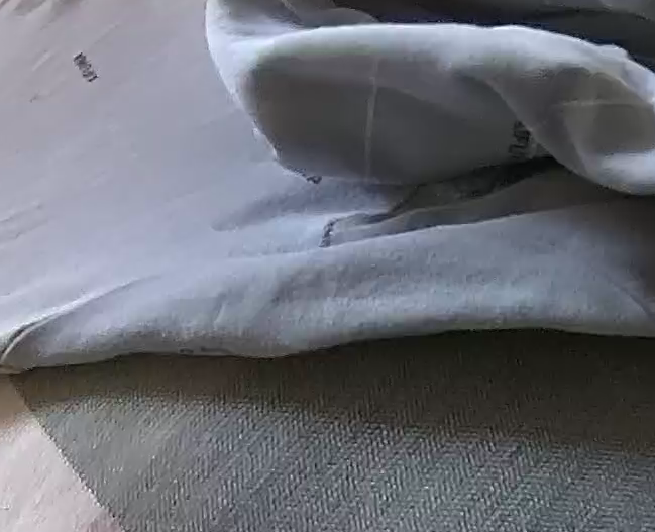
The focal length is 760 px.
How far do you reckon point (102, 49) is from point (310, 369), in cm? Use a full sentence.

The straight-line distance between point (102, 49) and point (310, 369) is 16.1 centimetres.

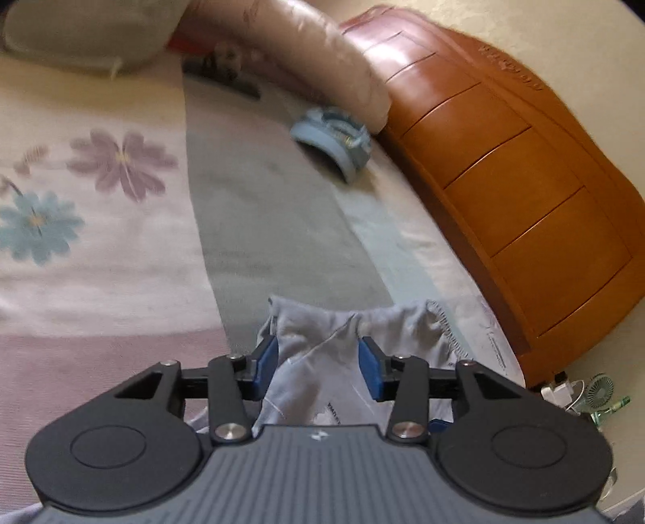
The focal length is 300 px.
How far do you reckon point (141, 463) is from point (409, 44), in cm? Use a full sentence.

The straight-line distance between point (141, 463) and point (409, 44) is 143.8 centimetres.

